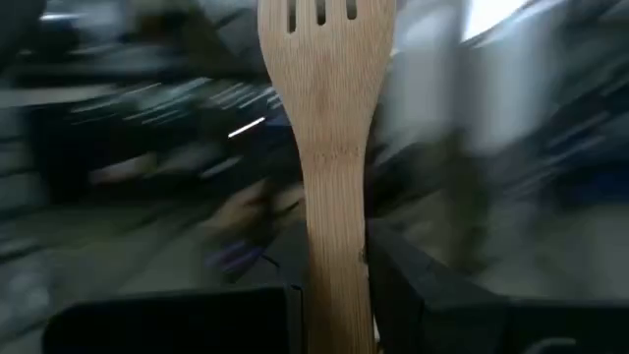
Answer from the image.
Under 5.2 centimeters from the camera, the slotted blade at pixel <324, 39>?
No
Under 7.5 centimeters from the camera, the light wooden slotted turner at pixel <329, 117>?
No
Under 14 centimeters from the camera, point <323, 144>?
Yes
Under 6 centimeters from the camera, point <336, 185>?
No
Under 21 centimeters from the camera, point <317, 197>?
Yes
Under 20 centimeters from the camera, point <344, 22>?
Yes
